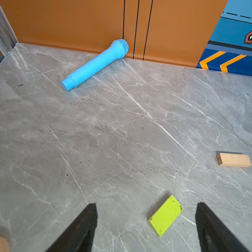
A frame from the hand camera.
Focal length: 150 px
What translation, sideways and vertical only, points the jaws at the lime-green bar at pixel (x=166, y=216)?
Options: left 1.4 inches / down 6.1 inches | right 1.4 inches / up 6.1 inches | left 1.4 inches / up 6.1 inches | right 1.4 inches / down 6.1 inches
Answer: right 1.4 inches / down 6.1 inches
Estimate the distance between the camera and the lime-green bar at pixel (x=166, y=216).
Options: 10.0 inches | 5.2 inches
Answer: 10.0 inches
